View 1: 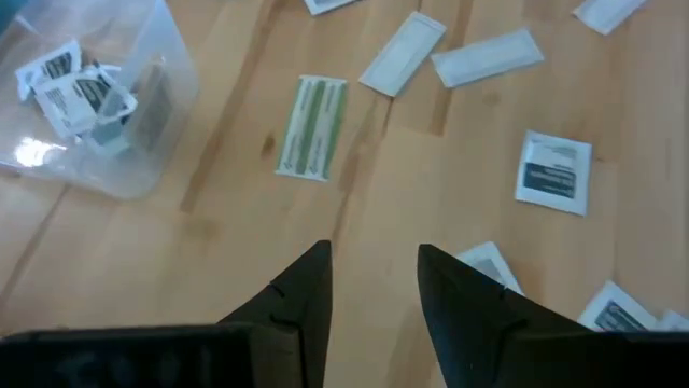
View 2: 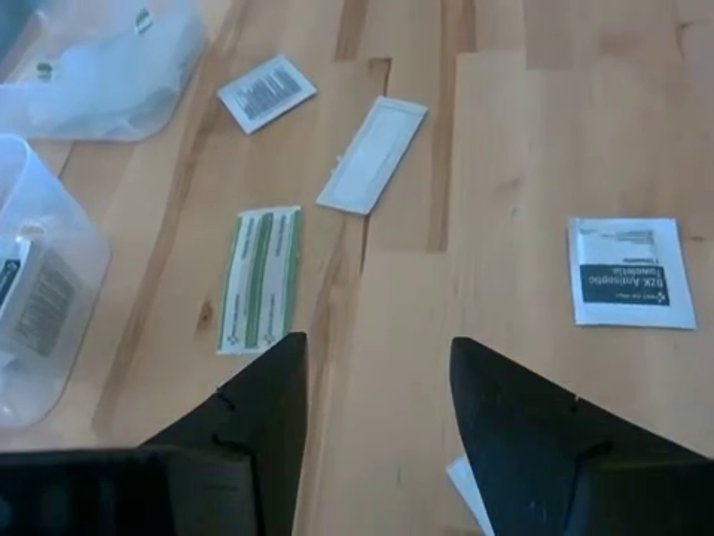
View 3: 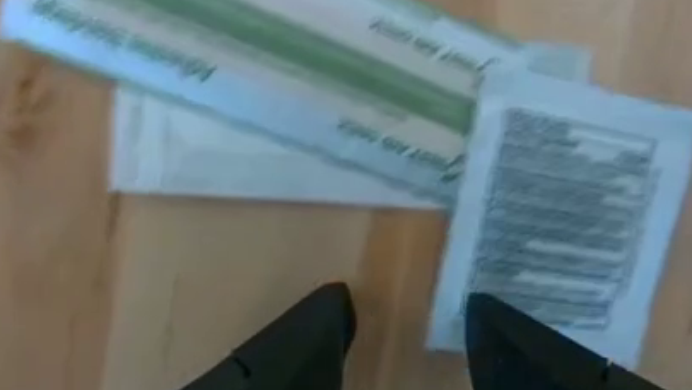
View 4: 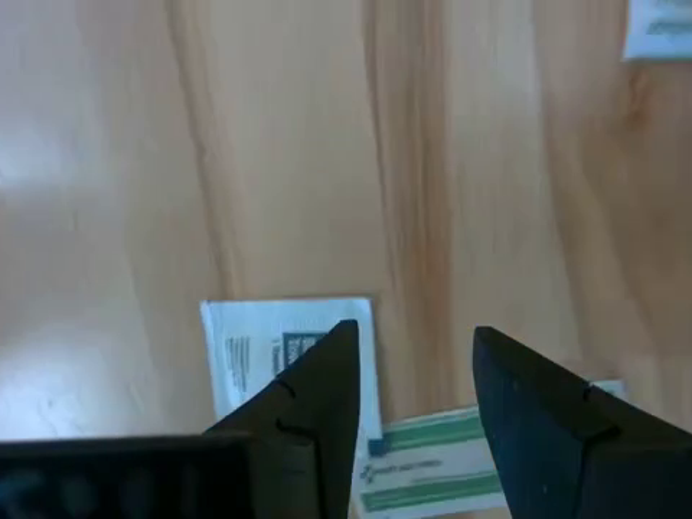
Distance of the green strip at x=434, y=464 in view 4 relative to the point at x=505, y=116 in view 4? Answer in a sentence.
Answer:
The real-world distance between the point at x=505, y=116 in view 4 and the green strip at x=434, y=464 in view 4 is approximately 10.7 centimeters.
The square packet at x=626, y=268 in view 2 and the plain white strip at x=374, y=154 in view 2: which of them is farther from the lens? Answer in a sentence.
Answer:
Of the square packet at x=626, y=268 in view 2 and the plain white strip at x=374, y=154 in view 2, the one sitting further away is the plain white strip.
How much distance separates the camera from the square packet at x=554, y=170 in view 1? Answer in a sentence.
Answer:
The camera is separated from the square packet at x=554, y=170 in view 1 by 25.5 centimeters.
